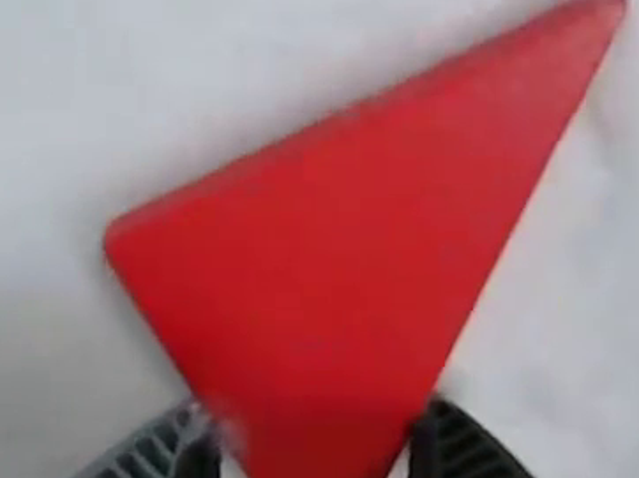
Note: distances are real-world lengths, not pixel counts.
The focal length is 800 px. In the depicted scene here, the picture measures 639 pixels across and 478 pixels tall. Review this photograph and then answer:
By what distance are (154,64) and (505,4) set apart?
4.1 centimetres

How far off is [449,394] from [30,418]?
0.06 metres

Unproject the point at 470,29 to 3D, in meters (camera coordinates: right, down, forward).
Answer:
(0.017, -0.024, 0.095)

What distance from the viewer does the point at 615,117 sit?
10.1 centimetres

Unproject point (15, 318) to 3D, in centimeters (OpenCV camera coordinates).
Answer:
(-4.1, 1.1, 10.6)

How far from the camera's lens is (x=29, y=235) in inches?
4.01

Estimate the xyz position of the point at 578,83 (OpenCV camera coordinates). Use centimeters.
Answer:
(3.0, -1.8, 9.5)

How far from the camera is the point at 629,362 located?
113 millimetres

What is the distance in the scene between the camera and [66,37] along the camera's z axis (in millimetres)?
93

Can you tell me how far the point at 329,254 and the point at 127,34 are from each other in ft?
0.12

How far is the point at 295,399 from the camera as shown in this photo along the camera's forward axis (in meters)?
0.11

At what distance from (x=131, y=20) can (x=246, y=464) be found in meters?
0.06

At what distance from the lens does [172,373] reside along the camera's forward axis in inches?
4.35

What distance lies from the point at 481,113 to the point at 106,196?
1.86 inches

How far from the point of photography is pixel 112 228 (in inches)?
4.01

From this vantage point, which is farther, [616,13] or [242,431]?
[242,431]

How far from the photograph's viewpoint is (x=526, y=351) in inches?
4.41

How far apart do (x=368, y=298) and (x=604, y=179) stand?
0.03m

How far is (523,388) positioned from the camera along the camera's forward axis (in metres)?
0.11
